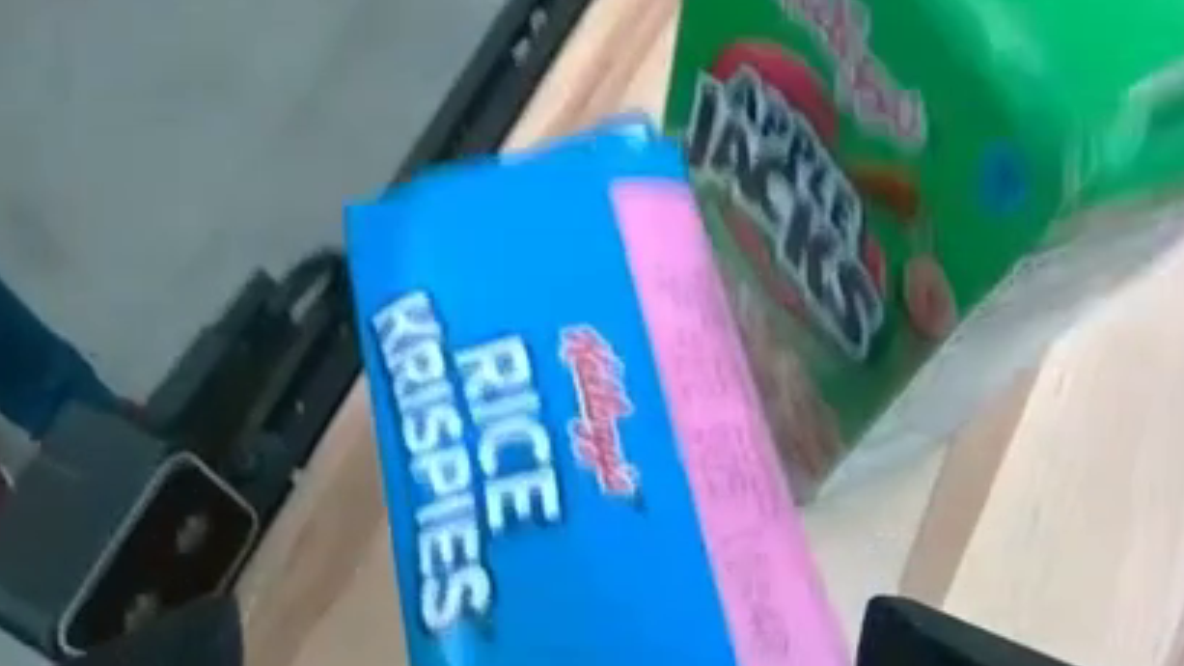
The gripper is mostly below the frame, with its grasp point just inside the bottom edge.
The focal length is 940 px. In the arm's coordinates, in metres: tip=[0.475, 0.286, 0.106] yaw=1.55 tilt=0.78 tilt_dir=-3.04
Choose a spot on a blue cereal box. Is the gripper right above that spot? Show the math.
Blue cereal box: at (603, 502)
Going straight down, the gripper lands at: (554, 635)
Offset right in the picture: about 0.006 m
Offset up in the picture: about 0.005 m
Picture right, in the arm's axes = (cos(yaw), sin(yaw)) = (cos(1.55), sin(1.55)) = (0.021, 1.000)
Picture up, in the arm's axes = (-sin(yaw), cos(yaw)) = (-1.000, 0.021)
Move = offset right * picture right + offset up * picture up = 0.006 * (0.021, 1.000) + 0.005 * (-1.000, 0.021) = (-0.005, 0.006) m
Target = tip + move = (0.475, 0.286) + (-0.005, 0.006) = (0.470, 0.292) m
Length of the move = sqrt((-0.005)^2 + 0.006^2) = 0.008 m
Lined up (within 0.02 m)? 0.008 < 0.02, so yes
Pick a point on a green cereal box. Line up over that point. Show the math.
Green cereal box: at (953, 186)
Going straight down, the gripper lands at: (554, 635)
Offset right in the picture: about 0.051 m
Offset up in the picture: about 0.051 m
Picture right, in the arm's axes = (cos(yaw), sin(yaw)) = (cos(1.55), sin(1.55)) = (0.021, 1.000)
Picture up, in the arm's axes = (-sin(yaw), cos(yaw)) = (-1.000, 0.021)
Move = offset right * picture right + offset up * picture up = 0.051 * (0.021, 1.000) + 0.051 * (-1.000, 0.021) = (-0.050, 0.052) m
Target = tip + move = (0.475, 0.286) + (-0.050, 0.052) = (0.425, 0.338) m
Length of the move = sqrt((-0.050)^2 + 0.052^2) = 0.072 m
Lined up before the move (within 0.02 m)? 0.072 >= 0.02, so no
